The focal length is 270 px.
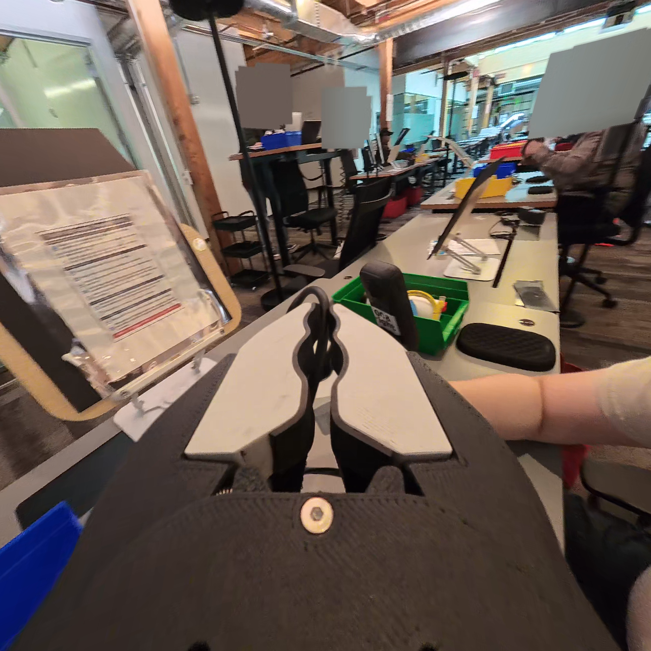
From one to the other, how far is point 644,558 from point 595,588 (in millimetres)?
92

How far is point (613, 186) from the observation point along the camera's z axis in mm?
1539

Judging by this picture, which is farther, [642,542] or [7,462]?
[7,462]

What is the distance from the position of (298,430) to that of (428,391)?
3.9cm

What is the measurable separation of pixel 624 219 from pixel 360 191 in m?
1.74

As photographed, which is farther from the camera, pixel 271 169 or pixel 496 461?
pixel 271 169

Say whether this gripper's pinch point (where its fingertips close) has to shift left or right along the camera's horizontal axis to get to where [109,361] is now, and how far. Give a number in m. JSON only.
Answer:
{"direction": "left", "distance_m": 0.337}

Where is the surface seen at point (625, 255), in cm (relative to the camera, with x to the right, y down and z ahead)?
(268.5, -62.6, 244.3)

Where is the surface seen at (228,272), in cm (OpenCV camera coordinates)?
(-108.8, -58.8, 304.8)

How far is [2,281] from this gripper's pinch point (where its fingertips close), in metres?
0.47

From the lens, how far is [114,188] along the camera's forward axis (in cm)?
44.4

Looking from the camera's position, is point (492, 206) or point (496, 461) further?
point (492, 206)

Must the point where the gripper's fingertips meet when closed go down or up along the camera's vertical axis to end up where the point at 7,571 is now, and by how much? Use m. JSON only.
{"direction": "down", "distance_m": 0.274}

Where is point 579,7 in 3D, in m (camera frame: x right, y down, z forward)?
(3.598, -4.502, 3.872)

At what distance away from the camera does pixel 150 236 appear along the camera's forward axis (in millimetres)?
482

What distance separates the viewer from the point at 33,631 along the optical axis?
0.131 feet

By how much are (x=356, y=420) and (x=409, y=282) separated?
76.4 centimetres

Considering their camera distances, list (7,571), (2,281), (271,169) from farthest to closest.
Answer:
(271,169)
(2,281)
(7,571)

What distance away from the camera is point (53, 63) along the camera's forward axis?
9.973 ft

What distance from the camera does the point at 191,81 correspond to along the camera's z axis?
13.853 feet

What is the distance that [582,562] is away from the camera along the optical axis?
15.32 inches

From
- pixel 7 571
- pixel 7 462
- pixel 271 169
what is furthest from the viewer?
pixel 271 169

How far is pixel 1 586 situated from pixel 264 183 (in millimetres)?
2961

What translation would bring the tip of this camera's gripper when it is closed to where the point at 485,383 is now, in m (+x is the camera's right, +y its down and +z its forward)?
(0.244, 0.097, 0.272)

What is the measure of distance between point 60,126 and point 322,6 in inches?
156.29

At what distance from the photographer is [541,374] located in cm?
54.3

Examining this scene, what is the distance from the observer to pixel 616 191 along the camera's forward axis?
5.079 feet
